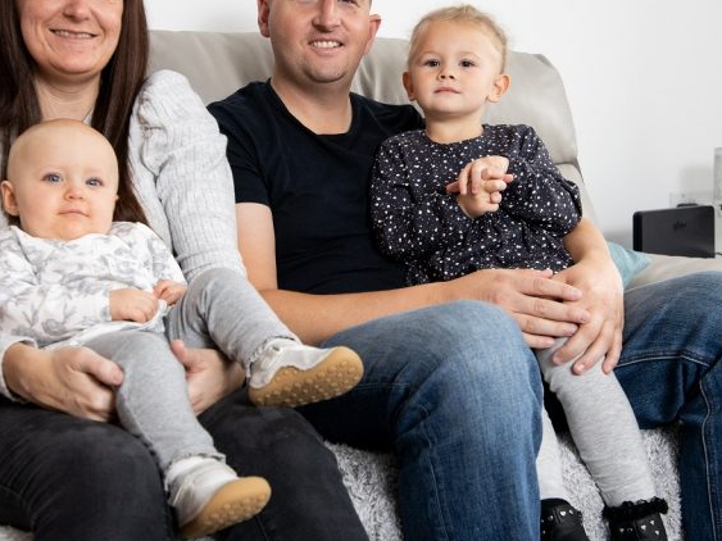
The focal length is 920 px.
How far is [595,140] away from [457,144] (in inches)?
55.0

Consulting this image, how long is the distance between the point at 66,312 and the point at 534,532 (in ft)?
2.07

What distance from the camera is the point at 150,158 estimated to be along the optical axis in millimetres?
1397

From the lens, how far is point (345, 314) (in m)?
1.40

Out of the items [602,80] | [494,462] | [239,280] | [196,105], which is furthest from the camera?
[602,80]

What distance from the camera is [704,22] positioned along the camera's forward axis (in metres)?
3.14

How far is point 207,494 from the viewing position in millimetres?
926

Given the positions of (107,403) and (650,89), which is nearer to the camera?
(107,403)

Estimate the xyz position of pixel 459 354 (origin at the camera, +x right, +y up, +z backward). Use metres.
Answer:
(0.12, -0.10, -1.08)

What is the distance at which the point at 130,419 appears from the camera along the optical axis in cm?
105

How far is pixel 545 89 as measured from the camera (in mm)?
2232

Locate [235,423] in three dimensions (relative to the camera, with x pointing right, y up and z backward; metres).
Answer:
(-0.15, -0.18, -1.09)

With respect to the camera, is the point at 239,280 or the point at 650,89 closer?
the point at 239,280

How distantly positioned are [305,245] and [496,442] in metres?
0.66

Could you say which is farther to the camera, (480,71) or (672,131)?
(672,131)

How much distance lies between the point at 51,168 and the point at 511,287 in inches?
26.2

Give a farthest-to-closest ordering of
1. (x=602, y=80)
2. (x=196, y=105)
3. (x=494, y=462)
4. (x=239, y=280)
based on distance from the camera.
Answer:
(x=602, y=80) → (x=196, y=105) → (x=239, y=280) → (x=494, y=462)

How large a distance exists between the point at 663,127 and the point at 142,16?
2.12 metres

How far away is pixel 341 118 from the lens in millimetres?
1741

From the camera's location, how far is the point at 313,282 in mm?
1584

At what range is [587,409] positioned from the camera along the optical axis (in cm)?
128

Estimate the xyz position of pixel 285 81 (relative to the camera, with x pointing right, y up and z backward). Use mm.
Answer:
(-141, 354, -1701)

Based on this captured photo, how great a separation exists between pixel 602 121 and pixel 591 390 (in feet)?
5.95
